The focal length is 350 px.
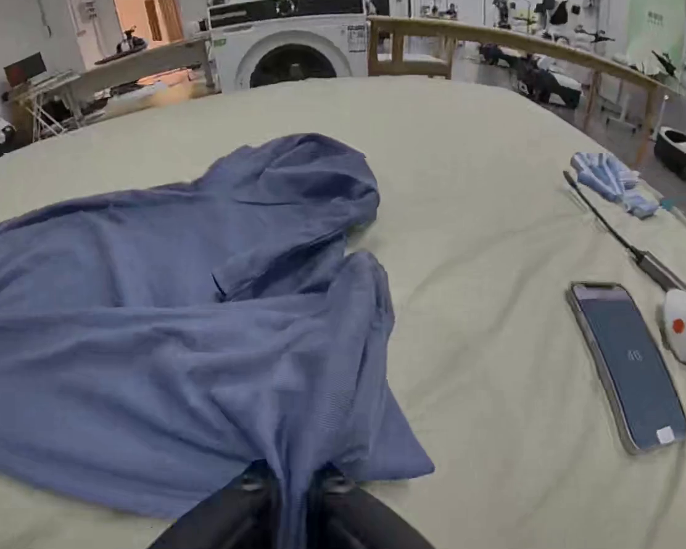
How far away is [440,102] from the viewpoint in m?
0.693

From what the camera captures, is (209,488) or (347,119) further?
(347,119)

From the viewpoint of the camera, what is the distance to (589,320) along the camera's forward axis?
226mm

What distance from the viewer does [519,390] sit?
0.192 metres

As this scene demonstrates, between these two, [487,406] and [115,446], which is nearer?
[115,446]

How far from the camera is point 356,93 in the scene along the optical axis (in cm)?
74.0

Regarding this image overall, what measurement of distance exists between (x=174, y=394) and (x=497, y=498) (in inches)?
6.59

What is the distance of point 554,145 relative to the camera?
53.6cm

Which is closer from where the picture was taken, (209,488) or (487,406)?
(209,488)

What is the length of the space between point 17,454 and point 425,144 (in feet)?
1.798

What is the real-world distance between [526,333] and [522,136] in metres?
0.475

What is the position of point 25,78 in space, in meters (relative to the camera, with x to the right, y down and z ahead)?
(-4.267, -3.006, 3.046)

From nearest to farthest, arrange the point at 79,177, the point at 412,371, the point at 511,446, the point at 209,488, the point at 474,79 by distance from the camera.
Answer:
the point at 209,488 → the point at 511,446 → the point at 412,371 → the point at 79,177 → the point at 474,79

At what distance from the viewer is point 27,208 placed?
0.407 metres

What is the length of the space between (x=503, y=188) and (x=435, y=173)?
8.3cm

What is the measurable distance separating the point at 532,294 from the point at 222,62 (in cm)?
137.2

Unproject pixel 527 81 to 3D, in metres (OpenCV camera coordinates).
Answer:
(2.112, -2.169, 3.277)

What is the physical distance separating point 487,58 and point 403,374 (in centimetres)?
666.6

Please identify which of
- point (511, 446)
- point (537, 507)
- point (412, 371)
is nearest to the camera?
point (537, 507)

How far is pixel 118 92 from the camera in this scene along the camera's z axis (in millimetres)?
2840

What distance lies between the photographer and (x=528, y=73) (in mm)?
3171

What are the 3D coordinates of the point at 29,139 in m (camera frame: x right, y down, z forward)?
(-3.231, -1.582, 2.550)

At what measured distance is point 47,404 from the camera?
0.127 m
